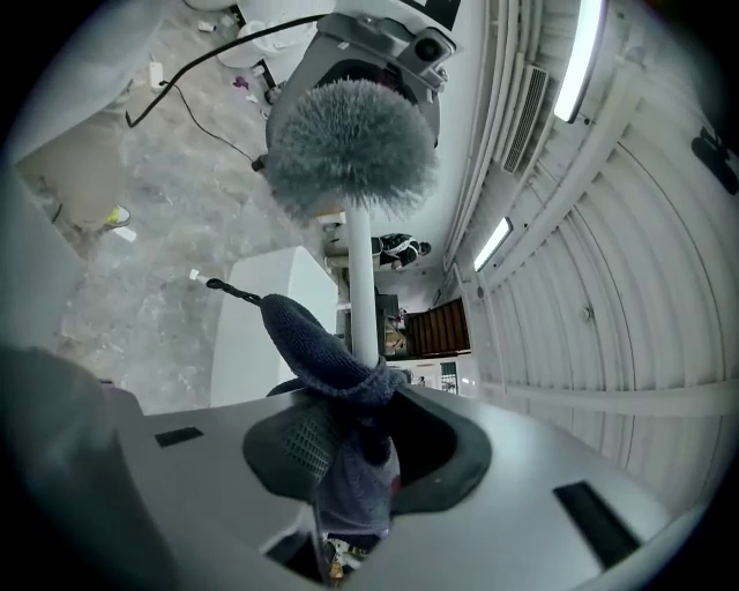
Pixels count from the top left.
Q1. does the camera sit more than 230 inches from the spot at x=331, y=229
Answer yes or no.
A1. no

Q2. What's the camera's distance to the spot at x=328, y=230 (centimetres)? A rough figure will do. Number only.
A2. 264

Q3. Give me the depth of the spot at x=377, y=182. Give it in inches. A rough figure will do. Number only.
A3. 3

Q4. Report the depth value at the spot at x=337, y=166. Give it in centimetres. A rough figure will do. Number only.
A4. 8

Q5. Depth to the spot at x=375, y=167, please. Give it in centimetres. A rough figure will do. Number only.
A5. 8

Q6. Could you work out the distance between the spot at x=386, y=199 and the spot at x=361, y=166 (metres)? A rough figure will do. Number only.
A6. 0.02

